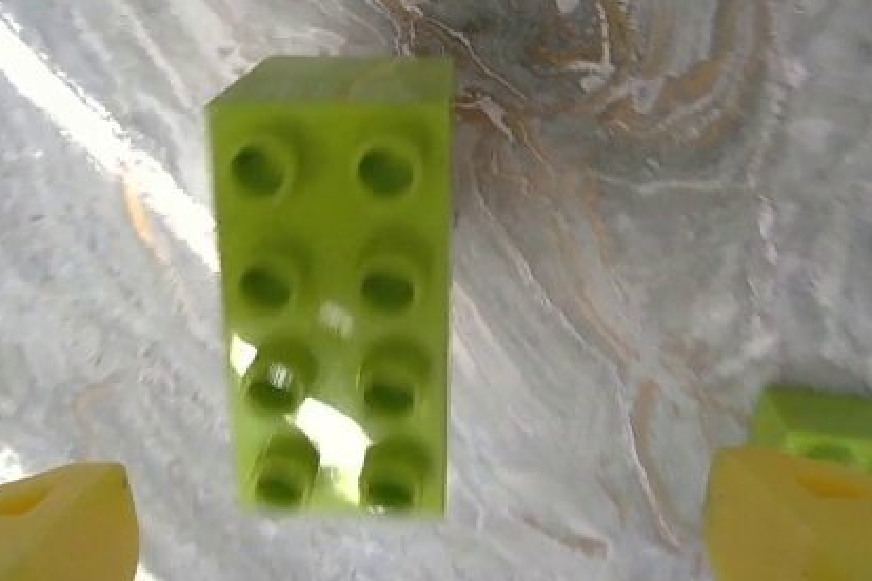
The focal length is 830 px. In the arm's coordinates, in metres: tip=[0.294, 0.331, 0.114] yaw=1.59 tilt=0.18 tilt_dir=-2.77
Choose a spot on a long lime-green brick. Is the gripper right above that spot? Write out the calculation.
Long lime-green brick: pixel (331, 287)
Going straight down, the gripper lands at: (426, 393)
Offset right in the picture ≈ -0.013 m
Offset up in the picture ≈ 0.016 m
Picture right, in the arm's axes = (cos(yaw), sin(yaw)) = (cos(1.59), sin(1.59)) = (-0.019, 1.000)
Picture up, in the arm's axes = (-sin(yaw), cos(yaw)) = (-1.000, -0.019)
Move = offset right × picture right + offset up × picture up = -0.013 × (-0.019, 1.000) + 0.016 × (-1.000, -0.019) = (-0.016, -0.013) m
New position = tip + move = (0.294, 0.331) + (-0.016, -0.013) = (0.278, 0.318) m
Length of the move = √((-0.016)² + (-0.013)²) = 0.021 m
Lined up (within 0.02 m)? 0.021 ≥ 0.02, so no
